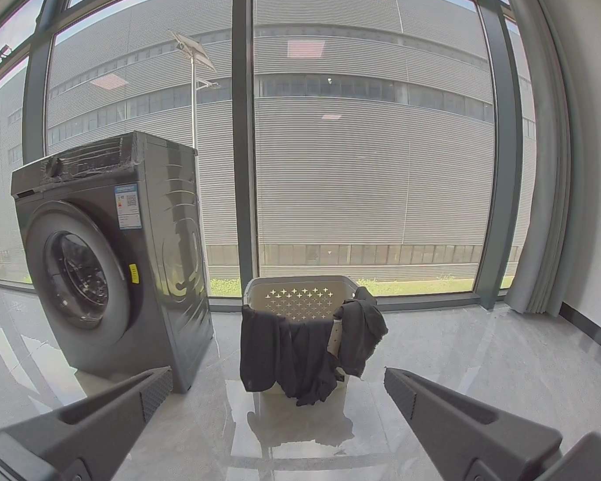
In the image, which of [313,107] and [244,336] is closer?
[244,336]

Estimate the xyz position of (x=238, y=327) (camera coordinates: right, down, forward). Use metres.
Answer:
(-0.307, 0.436, 1.066)

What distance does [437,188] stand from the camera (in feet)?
3.868

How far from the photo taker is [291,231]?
118.1 cm

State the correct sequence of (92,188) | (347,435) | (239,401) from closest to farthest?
(92,188), (347,435), (239,401)

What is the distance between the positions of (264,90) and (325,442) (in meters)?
1.417

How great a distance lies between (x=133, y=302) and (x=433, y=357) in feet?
3.816

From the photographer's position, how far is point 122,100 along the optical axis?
93.3cm

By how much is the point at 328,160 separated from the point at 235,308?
0.916 metres

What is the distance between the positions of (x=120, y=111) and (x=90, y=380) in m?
1.361

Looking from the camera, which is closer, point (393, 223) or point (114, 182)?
point (114, 182)

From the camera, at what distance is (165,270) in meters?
0.571

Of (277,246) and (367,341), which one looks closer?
(367,341)

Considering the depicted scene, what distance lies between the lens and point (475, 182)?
1.186m

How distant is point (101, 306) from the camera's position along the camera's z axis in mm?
591

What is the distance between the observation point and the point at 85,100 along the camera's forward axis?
0.896 meters

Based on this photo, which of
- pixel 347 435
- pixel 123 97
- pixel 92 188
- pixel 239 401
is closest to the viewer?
pixel 92 188

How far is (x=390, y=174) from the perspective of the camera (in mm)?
1144

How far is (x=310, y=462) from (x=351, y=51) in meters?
1.637

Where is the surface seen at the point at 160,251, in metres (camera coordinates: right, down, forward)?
(-0.377, 0.027, 0.548)

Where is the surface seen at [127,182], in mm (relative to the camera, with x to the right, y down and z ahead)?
(-405, -146, 445)

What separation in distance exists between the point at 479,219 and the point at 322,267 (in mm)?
1042

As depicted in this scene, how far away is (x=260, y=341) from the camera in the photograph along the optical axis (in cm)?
57.9
